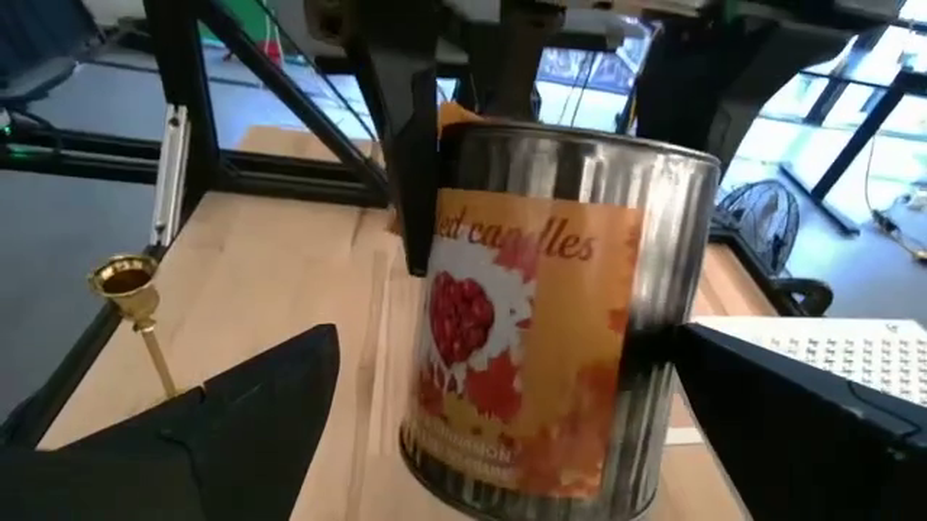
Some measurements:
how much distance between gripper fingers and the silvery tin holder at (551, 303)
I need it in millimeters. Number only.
14

